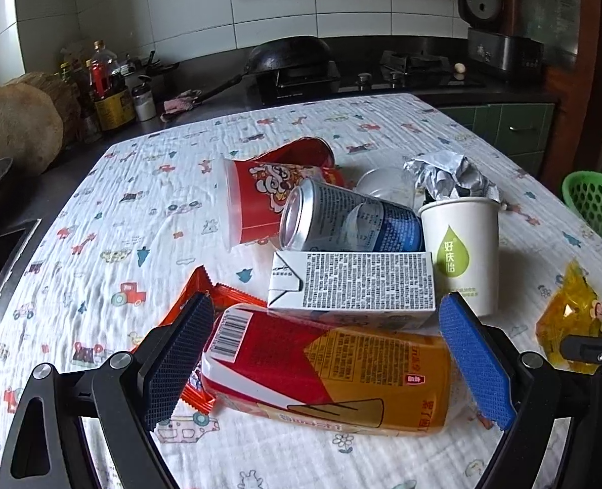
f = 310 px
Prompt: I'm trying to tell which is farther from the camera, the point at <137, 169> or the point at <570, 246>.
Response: The point at <137, 169>.

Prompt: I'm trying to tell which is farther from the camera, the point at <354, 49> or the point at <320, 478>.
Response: The point at <354, 49>.

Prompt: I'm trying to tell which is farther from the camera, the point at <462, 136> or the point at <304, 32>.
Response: The point at <304, 32>.

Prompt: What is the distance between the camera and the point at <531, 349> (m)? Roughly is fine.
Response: Around 0.19 meters.

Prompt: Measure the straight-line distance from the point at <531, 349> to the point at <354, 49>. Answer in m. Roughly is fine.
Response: Around 1.25 meters.

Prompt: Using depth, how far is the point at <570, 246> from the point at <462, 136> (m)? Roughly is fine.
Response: Around 0.30 meters.

